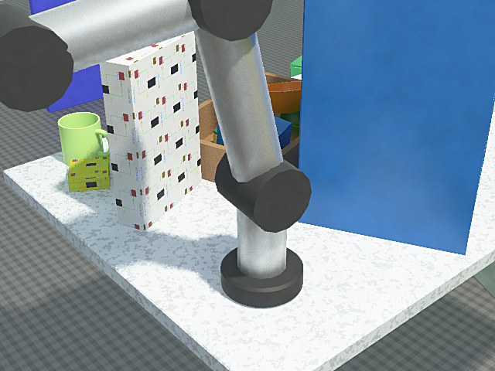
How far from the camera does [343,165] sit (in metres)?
1.08

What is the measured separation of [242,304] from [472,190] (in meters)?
0.38

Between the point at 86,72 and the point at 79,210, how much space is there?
8.381 feet

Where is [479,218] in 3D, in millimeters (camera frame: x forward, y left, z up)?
(1173, -395, -56)

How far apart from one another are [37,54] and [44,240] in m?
1.94

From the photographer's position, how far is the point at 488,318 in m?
2.15

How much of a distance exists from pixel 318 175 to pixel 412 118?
0.18 m

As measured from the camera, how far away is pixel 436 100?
979mm

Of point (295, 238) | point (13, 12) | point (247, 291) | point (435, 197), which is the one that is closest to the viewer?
point (13, 12)

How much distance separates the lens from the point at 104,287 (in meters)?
2.31

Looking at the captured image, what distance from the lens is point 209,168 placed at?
1278 mm

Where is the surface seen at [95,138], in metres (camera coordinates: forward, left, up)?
(1.330, 0.293, 0.090)

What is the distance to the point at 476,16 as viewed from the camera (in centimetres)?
90.6

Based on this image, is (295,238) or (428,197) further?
(295,238)

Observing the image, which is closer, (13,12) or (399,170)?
(13,12)

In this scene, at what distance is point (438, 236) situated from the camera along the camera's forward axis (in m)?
1.08

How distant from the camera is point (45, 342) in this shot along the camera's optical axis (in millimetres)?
2073
